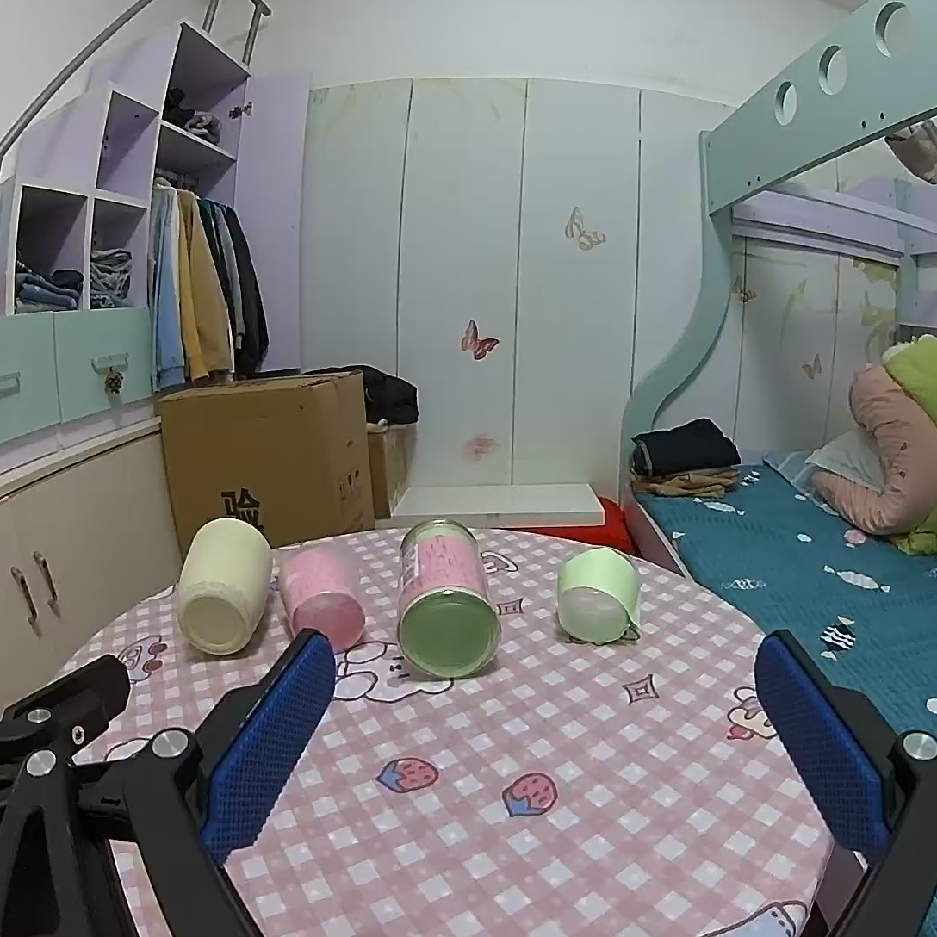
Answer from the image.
### The small green cup at (598, 596) stays put; if you carried the cream cup at (222, 586) there, would you move it right or left across the image?
right

### Which way, left or right, should the tall green-and-pink cup at (446, 598) be dragged across the image to reach the small green cup at (598, 596)?
right

### Considering only horizontal position, should the pink cup at (321, 590) be moved right or left to be centred in the frame?
right

